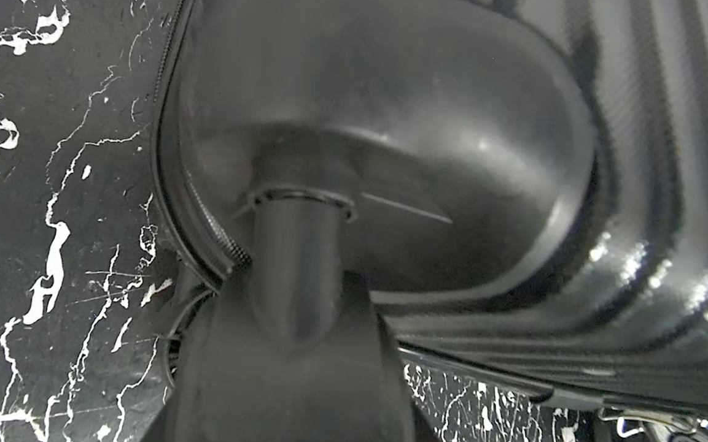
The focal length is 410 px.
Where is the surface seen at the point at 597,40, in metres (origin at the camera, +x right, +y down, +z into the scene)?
(0.044, -0.032, 0.082)

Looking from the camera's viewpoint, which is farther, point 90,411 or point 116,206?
point 116,206

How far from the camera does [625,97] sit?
0.083 meters

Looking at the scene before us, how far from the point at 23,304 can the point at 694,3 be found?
277 millimetres

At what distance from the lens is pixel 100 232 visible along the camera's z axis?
0.728ft

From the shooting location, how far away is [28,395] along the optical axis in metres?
0.195

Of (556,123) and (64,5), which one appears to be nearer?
(556,123)

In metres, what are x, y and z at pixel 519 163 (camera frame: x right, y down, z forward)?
(0.028, -0.010, 0.076)

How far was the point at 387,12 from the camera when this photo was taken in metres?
0.068

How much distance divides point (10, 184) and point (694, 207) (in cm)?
27.9

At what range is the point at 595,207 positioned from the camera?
0.281 feet

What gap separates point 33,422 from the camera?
7.67 inches

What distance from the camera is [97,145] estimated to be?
0.749 feet

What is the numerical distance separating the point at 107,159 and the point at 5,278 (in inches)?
3.15

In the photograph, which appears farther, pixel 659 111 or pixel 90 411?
pixel 90 411

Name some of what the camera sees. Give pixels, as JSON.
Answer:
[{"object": "wheel", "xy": [288, 319]}]

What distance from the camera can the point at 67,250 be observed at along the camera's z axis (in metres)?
0.212

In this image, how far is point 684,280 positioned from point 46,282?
0.845 ft
